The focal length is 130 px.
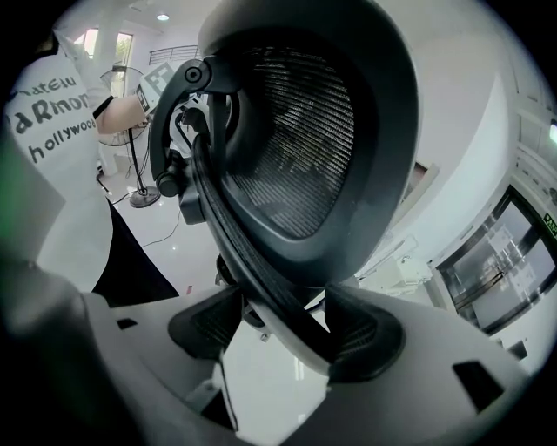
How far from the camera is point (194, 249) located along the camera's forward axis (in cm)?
111.3

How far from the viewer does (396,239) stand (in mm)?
863

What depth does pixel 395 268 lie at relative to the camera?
987 millimetres

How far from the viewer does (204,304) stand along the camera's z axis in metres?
0.066
